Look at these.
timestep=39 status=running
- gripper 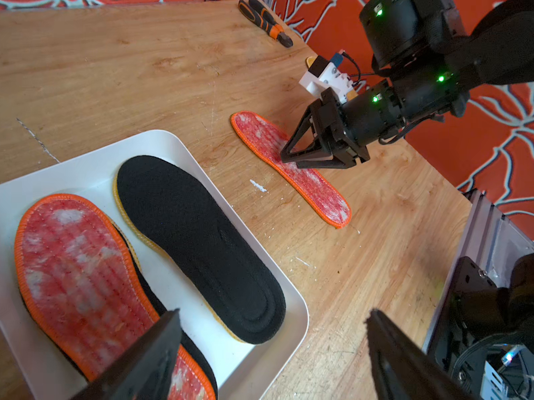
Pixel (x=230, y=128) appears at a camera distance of 14 in.
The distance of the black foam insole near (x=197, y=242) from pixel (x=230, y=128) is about 7 in.
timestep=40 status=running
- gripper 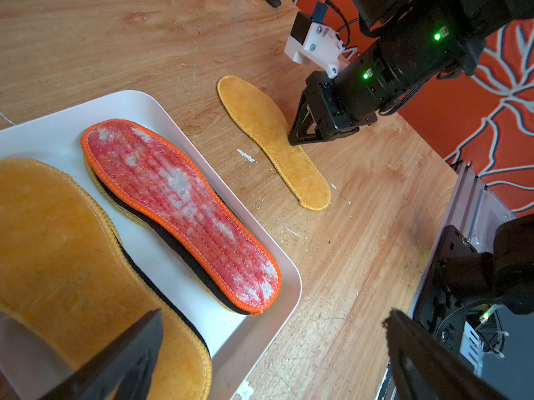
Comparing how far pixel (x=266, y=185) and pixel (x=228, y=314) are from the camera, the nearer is pixel (x=228, y=314).
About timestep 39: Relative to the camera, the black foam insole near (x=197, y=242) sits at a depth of 9 in.
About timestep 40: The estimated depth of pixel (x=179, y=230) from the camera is 8 in.
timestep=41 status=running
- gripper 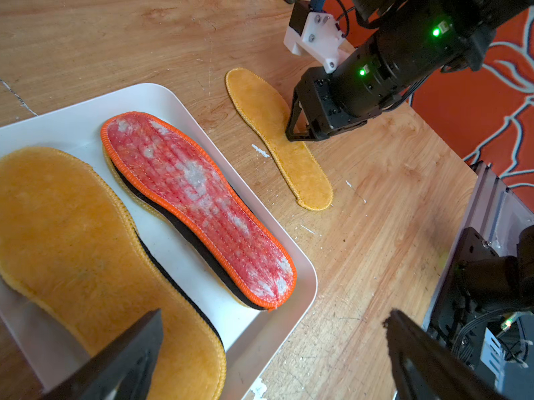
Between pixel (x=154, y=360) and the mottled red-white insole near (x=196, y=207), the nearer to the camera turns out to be pixel (x=154, y=360).
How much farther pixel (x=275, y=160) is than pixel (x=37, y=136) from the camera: 4 in.
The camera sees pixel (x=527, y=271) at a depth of 10 in.
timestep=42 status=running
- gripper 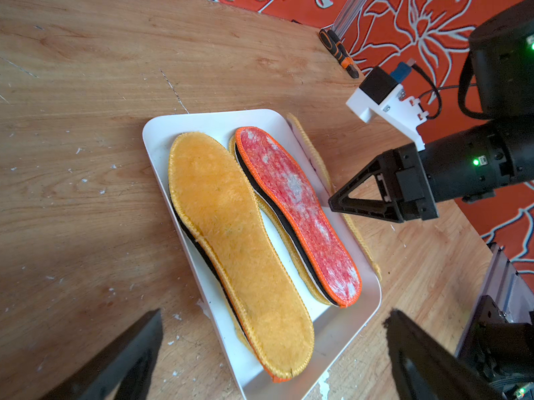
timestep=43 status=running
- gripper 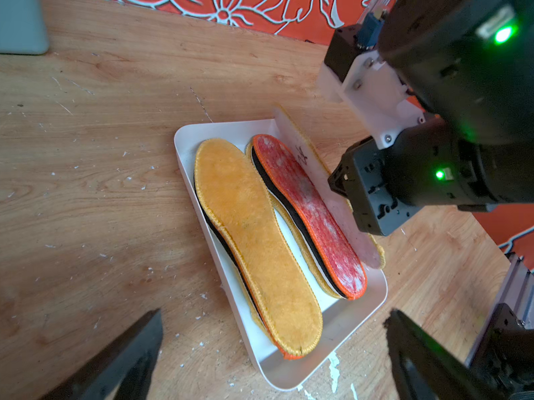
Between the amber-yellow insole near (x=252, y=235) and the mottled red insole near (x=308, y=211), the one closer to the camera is the amber-yellow insole.
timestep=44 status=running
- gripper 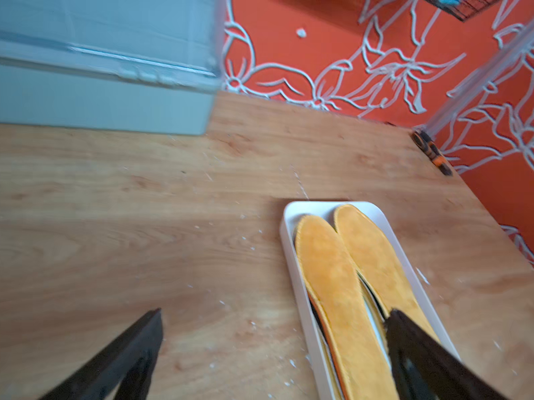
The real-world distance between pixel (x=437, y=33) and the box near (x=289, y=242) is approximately 25 in.
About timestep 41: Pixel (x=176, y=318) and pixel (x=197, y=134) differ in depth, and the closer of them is pixel (x=176, y=318).
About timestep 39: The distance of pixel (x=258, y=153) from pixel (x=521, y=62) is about 11 in.
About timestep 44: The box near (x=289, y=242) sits 12 in from the camera.
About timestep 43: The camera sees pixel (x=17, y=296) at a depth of 7 in.
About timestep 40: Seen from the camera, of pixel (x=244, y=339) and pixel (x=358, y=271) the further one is pixel (x=358, y=271).
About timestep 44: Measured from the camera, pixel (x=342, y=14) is 17 in away.
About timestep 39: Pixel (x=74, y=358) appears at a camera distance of 7 in.
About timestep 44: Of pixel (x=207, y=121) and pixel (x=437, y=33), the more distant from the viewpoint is pixel (x=437, y=33).
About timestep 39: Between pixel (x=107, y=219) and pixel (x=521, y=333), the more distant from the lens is pixel (x=521, y=333).
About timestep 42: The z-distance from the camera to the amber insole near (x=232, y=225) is 8 in.
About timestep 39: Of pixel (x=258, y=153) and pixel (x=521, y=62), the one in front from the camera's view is pixel (x=521, y=62).
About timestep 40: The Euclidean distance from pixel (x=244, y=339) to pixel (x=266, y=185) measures 6 in.
